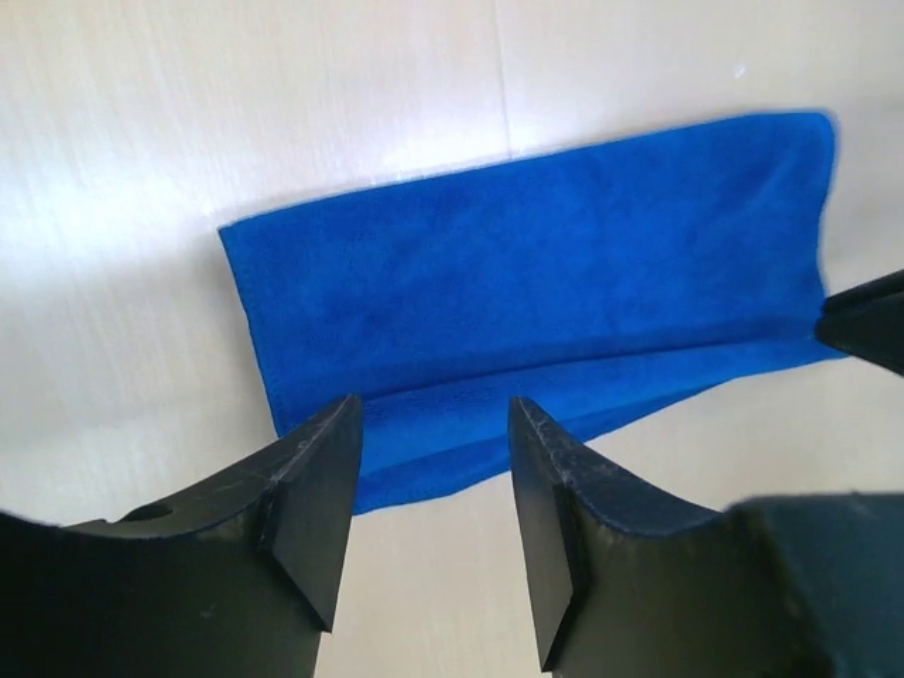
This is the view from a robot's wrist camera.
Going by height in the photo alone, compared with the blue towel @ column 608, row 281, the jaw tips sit lower.
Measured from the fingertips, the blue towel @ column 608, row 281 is 15.3 centimeters away.
